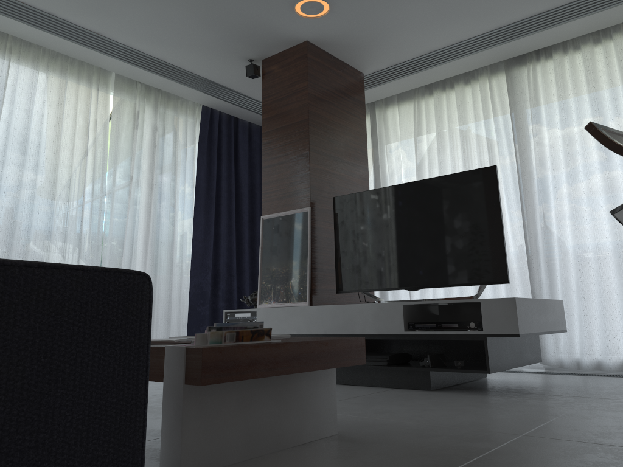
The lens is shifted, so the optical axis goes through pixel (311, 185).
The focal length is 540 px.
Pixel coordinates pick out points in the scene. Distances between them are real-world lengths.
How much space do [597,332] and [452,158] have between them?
1.82 metres

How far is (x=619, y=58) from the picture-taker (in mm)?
4094

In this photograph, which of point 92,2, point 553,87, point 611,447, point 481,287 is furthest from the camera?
point 553,87

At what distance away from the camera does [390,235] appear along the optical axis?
11.8 ft

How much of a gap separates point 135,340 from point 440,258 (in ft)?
8.84

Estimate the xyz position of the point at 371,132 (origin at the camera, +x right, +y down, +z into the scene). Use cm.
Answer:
(62, -55, 552)

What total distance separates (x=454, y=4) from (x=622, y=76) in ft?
4.71

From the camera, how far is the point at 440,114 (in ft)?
16.5

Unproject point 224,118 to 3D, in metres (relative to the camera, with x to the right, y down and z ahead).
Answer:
(-0.92, -0.71, 5.69)

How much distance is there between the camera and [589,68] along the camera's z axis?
4.22 metres

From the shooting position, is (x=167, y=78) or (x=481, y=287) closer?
(x=481, y=287)

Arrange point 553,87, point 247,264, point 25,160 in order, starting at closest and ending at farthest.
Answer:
point 25,160 → point 553,87 → point 247,264

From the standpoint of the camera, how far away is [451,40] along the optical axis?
169 inches

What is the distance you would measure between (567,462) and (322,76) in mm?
3297

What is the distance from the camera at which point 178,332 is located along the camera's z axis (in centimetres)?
483

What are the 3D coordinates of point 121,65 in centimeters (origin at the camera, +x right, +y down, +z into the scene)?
(-162, -103, 458)

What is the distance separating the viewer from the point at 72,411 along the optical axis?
31.3 inches

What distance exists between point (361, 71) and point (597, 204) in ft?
7.21

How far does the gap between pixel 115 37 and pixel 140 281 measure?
12.1 ft

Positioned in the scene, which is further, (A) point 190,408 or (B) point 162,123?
(B) point 162,123

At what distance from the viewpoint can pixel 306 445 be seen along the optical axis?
181cm

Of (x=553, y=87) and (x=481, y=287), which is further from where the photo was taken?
(x=553, y=87)

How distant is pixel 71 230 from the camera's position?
14.0 ft
